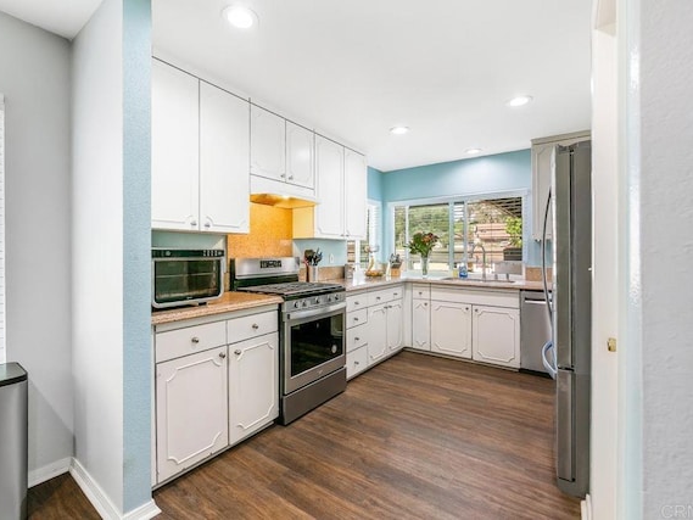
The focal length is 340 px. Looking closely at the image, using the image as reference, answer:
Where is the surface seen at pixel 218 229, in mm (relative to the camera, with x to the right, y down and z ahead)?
(-879, -209, 2300)

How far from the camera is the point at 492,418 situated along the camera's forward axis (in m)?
2.51

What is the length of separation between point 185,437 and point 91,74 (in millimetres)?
1895

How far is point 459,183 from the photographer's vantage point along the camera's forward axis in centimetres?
445

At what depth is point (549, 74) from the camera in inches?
92.1

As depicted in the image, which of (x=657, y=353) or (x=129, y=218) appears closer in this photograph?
(x=657, y=353)

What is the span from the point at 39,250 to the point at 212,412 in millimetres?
1258

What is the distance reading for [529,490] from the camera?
177 centimetres

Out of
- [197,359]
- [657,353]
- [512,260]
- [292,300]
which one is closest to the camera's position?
[657,353]

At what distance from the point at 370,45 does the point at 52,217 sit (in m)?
1.99

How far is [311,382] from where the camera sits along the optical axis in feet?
8.43

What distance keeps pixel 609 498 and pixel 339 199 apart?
9.48 feet

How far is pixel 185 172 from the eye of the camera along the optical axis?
207 centimetres

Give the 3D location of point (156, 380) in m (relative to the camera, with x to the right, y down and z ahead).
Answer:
(-0.93, 0.59, 1.63)

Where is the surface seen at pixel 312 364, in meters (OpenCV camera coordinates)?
(-0.27, 0.80, 2.59)

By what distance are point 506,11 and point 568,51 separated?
62 cm

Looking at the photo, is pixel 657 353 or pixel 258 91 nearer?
pixel 657 353

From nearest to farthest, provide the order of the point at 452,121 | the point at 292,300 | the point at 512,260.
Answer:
the point at 292,300 < the point at 452,121 < the point at 512,260

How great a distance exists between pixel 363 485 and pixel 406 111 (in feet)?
8.89

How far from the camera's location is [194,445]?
1.81m

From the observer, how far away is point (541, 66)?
2.23m

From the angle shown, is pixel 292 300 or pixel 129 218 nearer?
pixel 129 218

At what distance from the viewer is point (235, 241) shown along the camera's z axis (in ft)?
9.07
